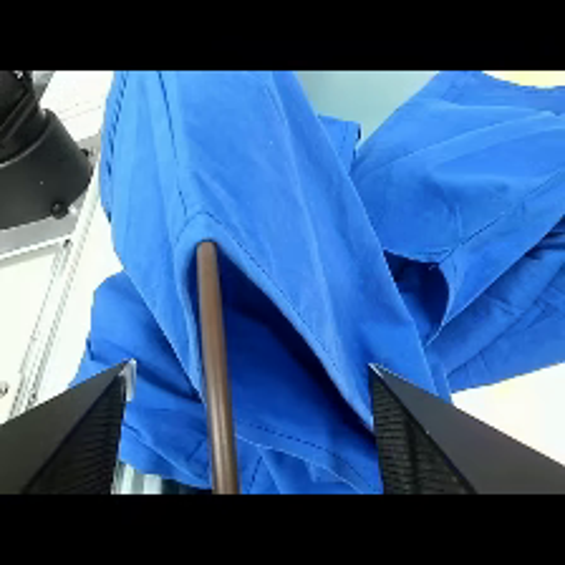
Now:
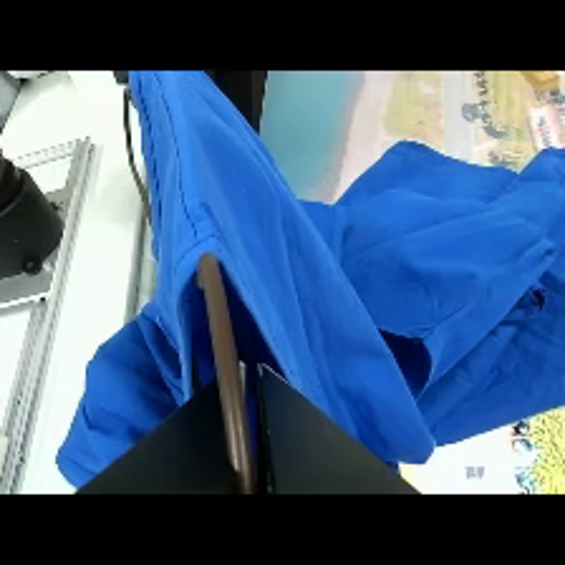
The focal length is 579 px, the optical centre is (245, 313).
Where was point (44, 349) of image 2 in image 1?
[64, 289]
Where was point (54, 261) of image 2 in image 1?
[80, 204]
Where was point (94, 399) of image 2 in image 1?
[99, 330]
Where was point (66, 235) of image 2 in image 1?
[94, 181]
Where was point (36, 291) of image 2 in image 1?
[62, 233]
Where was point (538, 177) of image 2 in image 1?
out of view
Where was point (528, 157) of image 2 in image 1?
out of view
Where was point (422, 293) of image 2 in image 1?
[444, 210]
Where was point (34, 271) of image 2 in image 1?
[60, 213]
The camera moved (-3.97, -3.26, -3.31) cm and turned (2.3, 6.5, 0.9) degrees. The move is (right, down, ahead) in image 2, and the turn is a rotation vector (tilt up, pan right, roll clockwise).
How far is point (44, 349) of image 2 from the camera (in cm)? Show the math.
Match in image 1: (64, 289)
Lens distortion: small
With the camera's turn undone = (64, 289) rotated by (-2.3, -6.5, -0.9) degrees = (-11, 315)
Parallax in x = -11 − 44 = -55 px
Pixels from centre = -11 − 245 = -256 px
Depth = (focal length × move right − pixels from centre × move ahead) ÷ parallax = (579 × (-3.97) − (-256) × (-3.31)) ÷ (-55) = (-2298.63 − 847.36) ÷ (-55) = -3145.99 ÷ (-55) = 57.2 cm
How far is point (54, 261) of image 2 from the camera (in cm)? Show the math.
Match in image 1: (80, 204)
Lens distortion: small
With the camera's turn undone = (80, 204) rotated by (-2.3, -6.5, -0.9) degrees = (6, 227)
Parallax in x = 6 − 54 = -48 px
Pixels from centre = 6 − 245 = -239 px
Depth = (focal length × move right − pixels from centre × move ahead) ÷ parallax = (579 × (-3.97) − (-239) × (-3.31)) ÷ (-48) = (-2298.63 − 791.09) ÷ (-48) = -3089.72 ÷ (-48) = 64.4 cm
